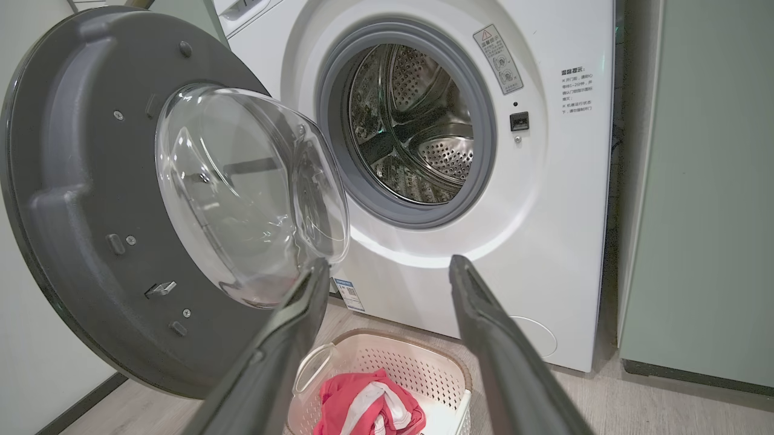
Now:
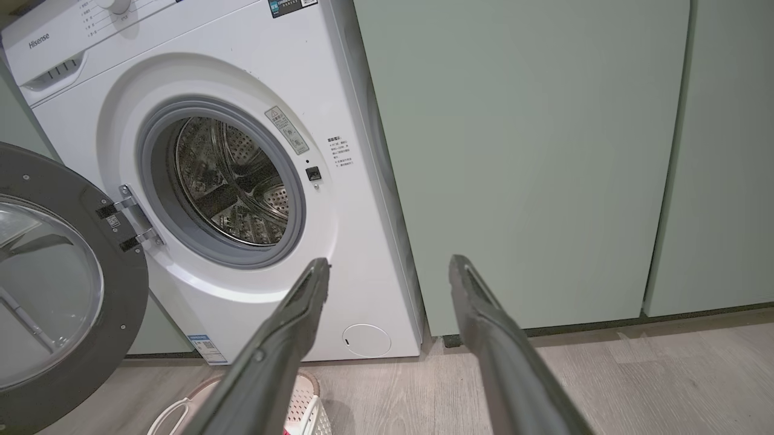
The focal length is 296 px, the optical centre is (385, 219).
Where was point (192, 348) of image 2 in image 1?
[336, 290]
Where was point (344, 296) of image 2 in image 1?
[514, 280]
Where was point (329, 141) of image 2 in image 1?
[563, 74]
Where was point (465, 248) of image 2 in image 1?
[733, 257]
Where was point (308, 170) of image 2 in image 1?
[513, 117]
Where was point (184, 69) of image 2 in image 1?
out of view
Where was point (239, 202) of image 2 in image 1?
[394, 152]
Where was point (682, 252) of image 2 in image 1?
out of view
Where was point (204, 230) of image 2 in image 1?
[365, 179]
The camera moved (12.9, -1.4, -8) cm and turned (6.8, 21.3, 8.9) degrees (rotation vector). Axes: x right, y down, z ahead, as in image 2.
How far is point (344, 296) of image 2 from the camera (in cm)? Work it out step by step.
In image 1: (514, 280)
Lens distortion: small
Corrected for the turn = (514, 280) rotated by (-6.8, -21.3, -8.9) degrees = (408, 299)
Parallax in x = 408 - 344 = 64 px
Pixels from centre = 408 - 385 = 23 px
Depth = (focal length * move right - pixels from centre * move ahead) / parallax = (296 * 12.9 - 23 * (-8)) / 64 = (3818.4 - (-184)) / 64 = 4002.4 / 64 = 62.5 cm
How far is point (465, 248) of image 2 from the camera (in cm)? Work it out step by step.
In image 1: (733, 257)
Lens distortion: too large to triangulate
Estimated depth ≈ 53.3 cm
